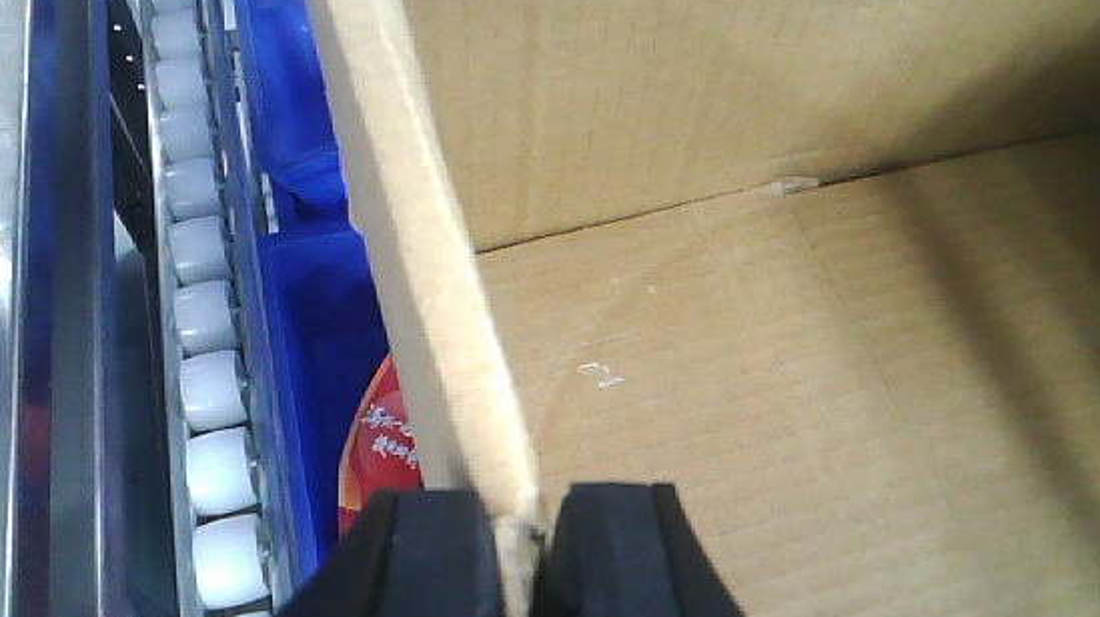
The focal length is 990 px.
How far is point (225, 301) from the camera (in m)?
0.466
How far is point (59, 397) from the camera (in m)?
0.402
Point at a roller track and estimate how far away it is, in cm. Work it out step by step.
Location: (209, 413)
Edge pixels: (159, 259), (255, 252)
Apparent span = √((255 − 159)² + (259 − 252)²) = 96 px
True span ≈ 4.4 cm
Depth = focal length × true span ÷ apparent span = 990 × 4.4 ÷ 96 = 45.4 cm
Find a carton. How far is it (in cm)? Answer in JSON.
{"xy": [790, 131], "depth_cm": 34.1}
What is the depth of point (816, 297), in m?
0.351
